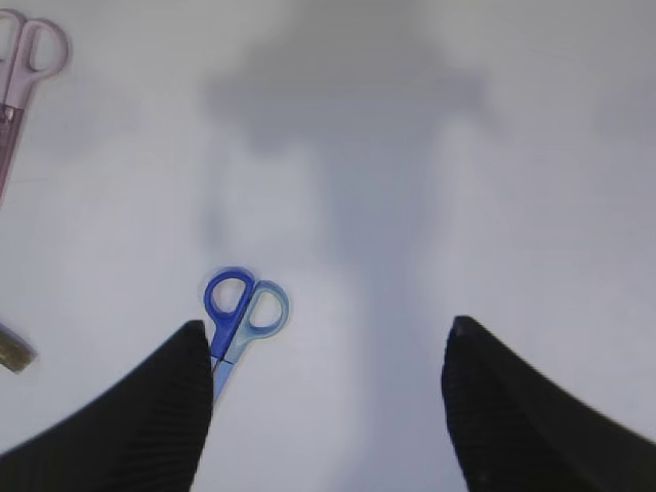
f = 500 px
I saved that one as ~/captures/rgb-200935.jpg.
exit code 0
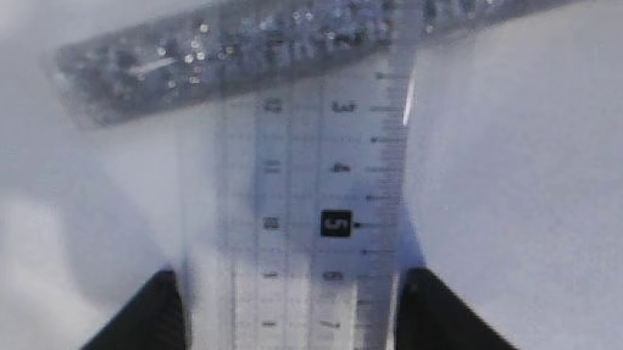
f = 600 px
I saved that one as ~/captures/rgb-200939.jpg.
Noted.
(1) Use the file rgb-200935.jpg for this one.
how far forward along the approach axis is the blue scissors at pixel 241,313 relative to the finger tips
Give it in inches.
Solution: About 6.5 in.
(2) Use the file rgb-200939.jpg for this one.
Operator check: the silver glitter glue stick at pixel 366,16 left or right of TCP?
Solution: Right, as far as I can tell.
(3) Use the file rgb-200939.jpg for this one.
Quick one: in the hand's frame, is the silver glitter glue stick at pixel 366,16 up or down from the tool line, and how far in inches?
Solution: Go 2.2 in up.
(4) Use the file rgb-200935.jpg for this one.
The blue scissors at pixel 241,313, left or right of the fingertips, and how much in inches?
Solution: 2.0 in left, roughly.
